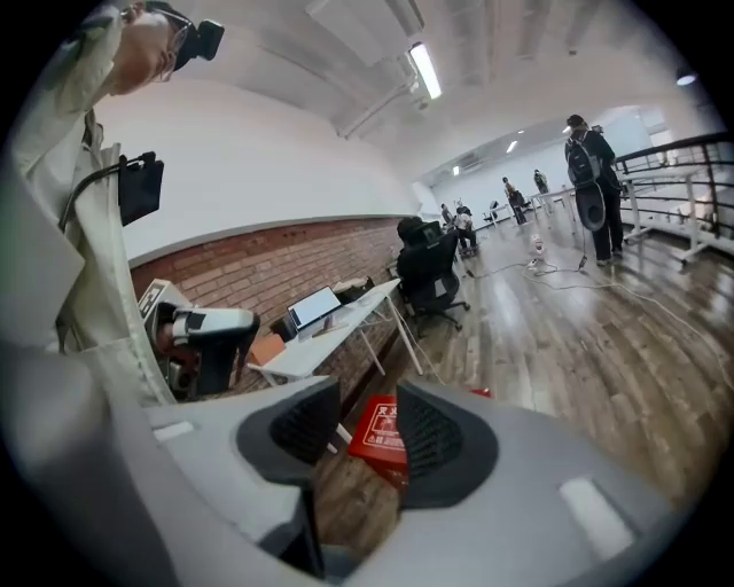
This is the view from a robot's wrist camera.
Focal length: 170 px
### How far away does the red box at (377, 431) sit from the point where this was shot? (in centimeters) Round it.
39 cm.

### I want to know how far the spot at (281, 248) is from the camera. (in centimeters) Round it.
118 cm.

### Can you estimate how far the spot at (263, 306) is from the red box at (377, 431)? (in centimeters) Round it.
93 cm.

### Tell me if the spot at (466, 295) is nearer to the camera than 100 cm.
No.

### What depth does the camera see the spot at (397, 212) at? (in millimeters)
2868 mm.

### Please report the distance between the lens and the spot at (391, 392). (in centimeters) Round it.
121 cm.

